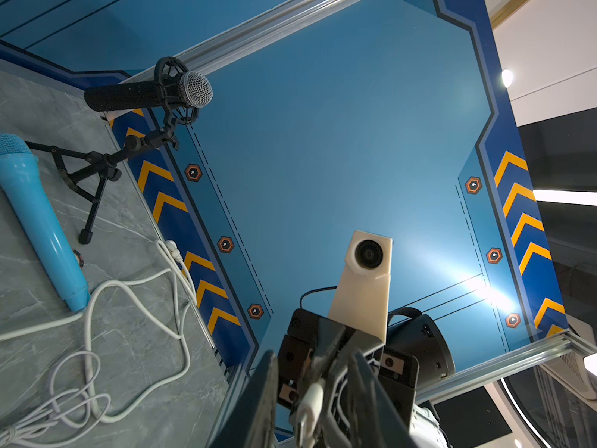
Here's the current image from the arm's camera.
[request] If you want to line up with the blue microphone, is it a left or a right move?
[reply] Left.
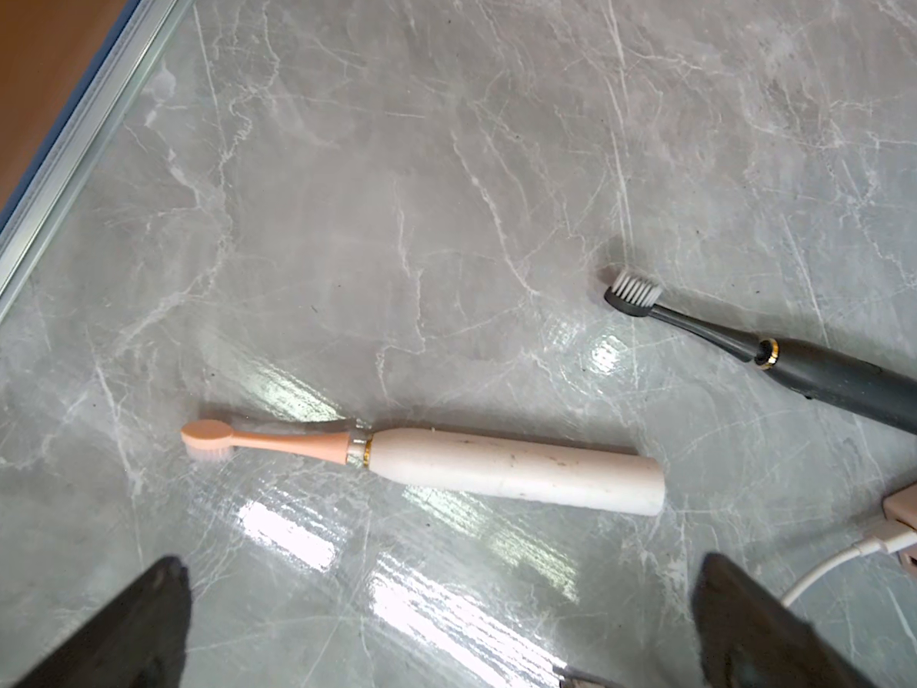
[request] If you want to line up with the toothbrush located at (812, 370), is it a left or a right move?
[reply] Right.
